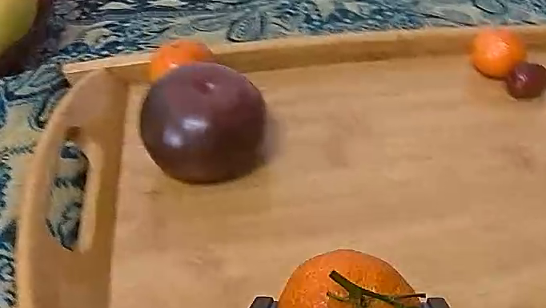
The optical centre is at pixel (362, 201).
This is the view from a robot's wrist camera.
**Question:** What are the coordinates, in cm, of the date in a camera-centered frame with axes x right, y up, z backward?
**Answer:** (10.9, 5.5, -36.3)

**Question:** What is the 3D position of the small tangerine relative to the camera, given as x, y, z in cm with axes x right, y up, z backward?
**Answer:** (9.4, 7.5, -37.4)

